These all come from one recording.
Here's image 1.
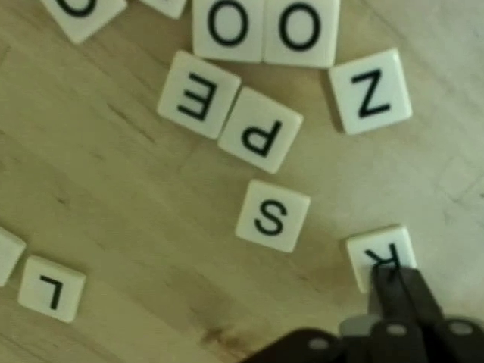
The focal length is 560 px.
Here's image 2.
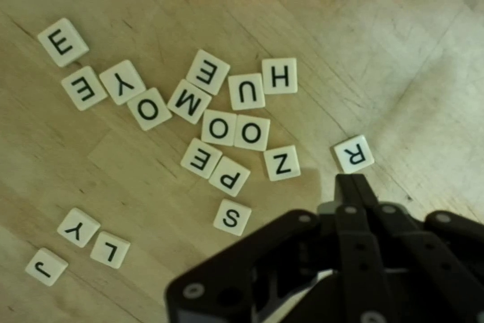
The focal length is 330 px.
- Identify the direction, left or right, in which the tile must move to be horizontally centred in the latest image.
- right
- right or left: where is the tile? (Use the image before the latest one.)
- right
